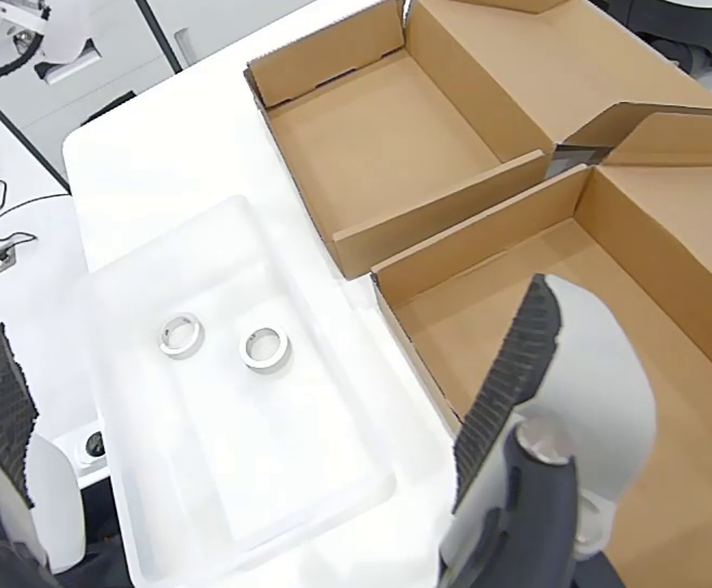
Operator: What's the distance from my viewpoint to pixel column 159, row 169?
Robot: 67.8 cm or so.
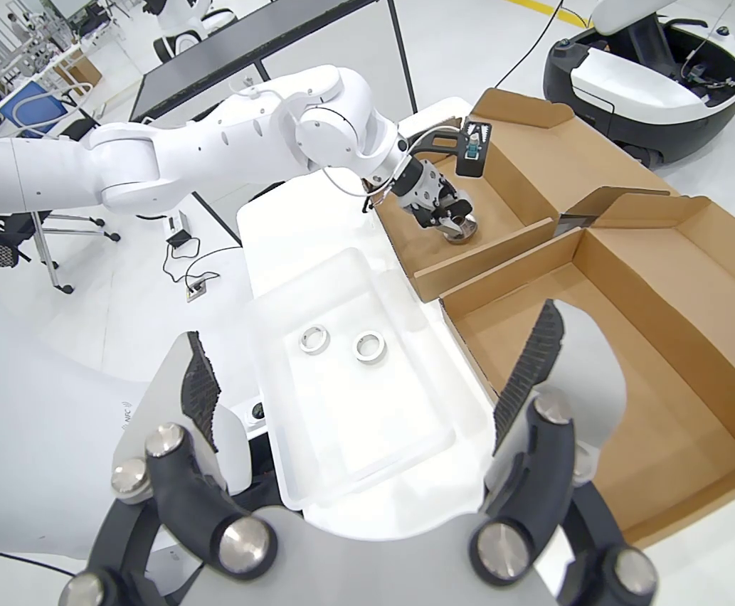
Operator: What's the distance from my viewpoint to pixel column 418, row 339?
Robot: 50.3 cm or so.
